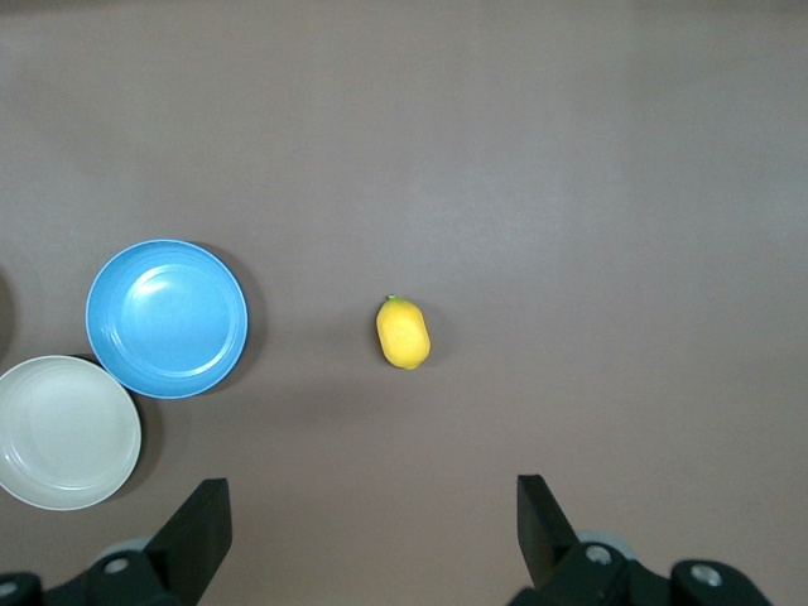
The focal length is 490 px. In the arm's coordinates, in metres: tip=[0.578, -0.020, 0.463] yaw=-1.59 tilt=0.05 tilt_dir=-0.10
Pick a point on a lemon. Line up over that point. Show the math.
Lemon: at (399, 321)
Spot straight below the gripper: (393, 333)
Gap right in the image ≈ 0.008 m
Gap up in the image ≈ 0.013 m
Image right, in the arm's axes = (cos(yaw), sin(yaw)) = (cos(-1.59), sin(-1.59)) = (-0.019, -1.000)
Image up, in the arm's axes = (-sin(yaw), cos(yaw)) = (1.000, -0.019)
Move = gap right × image right + gap up × image up = 0.008 × (-0.019, -1.000) + 0.013 × (1.000, -0.019) = (0.013, -0.008) m
Goal = tip + move = (0.578, -0.020) + (0.013, -0.008) = (0.591, -0.028) m
Length of the move = √(0.013² + (-0.008)²) = 0.015 m
Lined up before the move (within 0.02 m)? 0.015 < 0.02, so yes
